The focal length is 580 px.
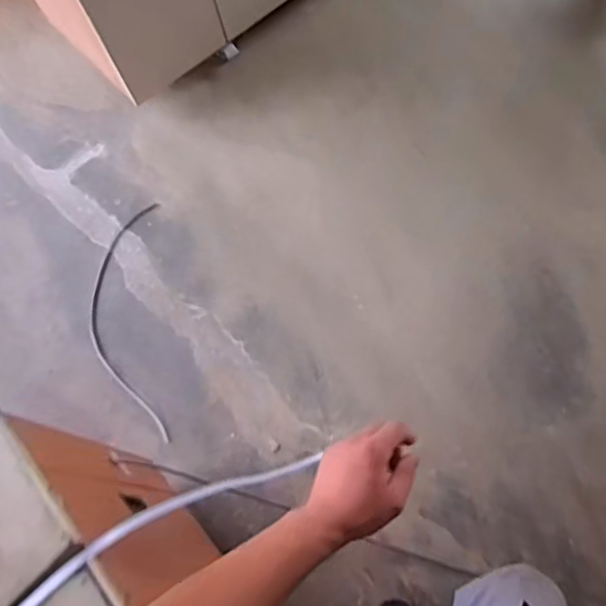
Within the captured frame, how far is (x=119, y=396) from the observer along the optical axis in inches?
64.34

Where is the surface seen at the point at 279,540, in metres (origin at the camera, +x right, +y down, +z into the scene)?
(-0.018, 0.199, 0.535)

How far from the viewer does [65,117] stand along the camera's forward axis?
195.7 centimetres

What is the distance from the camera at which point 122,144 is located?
6.127 feet

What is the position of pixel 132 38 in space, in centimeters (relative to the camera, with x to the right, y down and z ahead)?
(-49.7, -77.5, 164.8)

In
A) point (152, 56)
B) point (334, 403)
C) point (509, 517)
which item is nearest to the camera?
point (509, 517)

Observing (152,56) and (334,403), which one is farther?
(152,56)

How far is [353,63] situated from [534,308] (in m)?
1.023

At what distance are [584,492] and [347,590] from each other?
597mm

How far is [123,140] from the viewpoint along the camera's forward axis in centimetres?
187.1

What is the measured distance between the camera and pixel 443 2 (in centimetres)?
194.8

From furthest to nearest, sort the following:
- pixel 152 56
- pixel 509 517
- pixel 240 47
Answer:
pixel 240 47, pixel 152 56, pixel 509 517

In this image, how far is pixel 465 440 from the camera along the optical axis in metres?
1.503

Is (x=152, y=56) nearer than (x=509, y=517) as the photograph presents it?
No

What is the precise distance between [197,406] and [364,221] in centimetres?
69.5

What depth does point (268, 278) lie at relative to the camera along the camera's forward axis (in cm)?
167.6

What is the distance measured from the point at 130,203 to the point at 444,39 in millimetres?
1207

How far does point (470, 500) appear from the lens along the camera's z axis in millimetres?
1447

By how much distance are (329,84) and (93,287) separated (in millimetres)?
986

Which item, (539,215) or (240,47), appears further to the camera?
(240,47)

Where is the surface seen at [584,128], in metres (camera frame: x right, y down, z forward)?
(0.889, -0.551, 1.729)

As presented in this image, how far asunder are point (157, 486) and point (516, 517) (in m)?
0.825

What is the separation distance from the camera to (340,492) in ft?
1.854
